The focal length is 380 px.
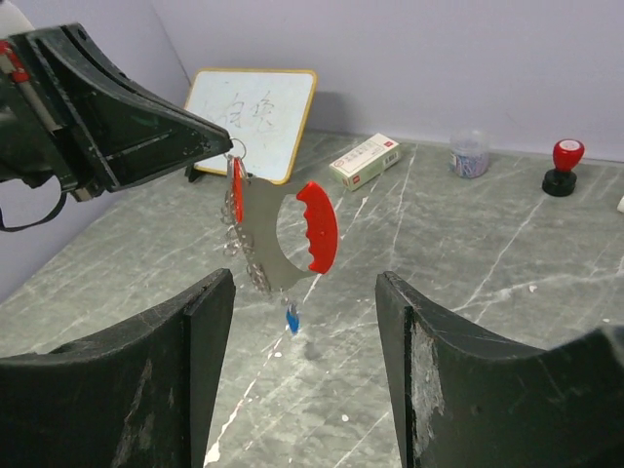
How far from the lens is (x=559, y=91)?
1.802 ft

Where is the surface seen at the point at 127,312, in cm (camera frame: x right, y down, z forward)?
(-28.8, 12.2, 57.1)

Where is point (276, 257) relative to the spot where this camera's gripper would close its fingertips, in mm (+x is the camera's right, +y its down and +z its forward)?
(-33, 6, 175)

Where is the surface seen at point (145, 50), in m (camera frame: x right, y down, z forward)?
(-0.367, -0.383, 0.803)

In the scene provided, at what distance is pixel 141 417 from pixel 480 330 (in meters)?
0.073

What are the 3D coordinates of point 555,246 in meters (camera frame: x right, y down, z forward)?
(0.302, 0.019, 0.487)

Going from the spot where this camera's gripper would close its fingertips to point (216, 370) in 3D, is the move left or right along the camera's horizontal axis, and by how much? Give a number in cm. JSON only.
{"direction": "left", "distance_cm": 3.0}

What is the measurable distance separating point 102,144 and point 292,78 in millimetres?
503

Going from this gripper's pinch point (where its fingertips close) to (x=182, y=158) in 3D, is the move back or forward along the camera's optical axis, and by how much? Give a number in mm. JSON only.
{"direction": "forward", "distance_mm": 120}

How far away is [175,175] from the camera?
2.646ft

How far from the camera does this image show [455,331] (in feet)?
0.275

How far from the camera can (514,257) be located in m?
0.489

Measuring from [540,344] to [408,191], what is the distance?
0.970ft

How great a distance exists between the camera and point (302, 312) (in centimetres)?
50.3

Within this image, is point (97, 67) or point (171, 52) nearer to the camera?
point (97, 67)

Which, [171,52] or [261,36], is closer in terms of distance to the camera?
[261,36]

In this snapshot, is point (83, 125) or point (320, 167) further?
point (320, 167)

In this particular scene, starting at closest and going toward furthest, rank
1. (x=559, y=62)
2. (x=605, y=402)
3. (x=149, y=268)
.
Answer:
1. (x=605, y=402)
2. (x=559, y=62)
3. (x=149, y=268)

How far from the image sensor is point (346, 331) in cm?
46.9

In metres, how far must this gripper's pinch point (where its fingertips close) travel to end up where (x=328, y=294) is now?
0.370

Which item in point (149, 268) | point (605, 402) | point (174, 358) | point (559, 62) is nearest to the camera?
point (605, 402)

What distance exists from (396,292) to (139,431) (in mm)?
73

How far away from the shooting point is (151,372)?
7.6cm

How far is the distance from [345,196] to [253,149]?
0.196 meters

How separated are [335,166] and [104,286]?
428 millimetres

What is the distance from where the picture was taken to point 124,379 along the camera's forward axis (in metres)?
0.066

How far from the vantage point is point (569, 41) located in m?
0.499
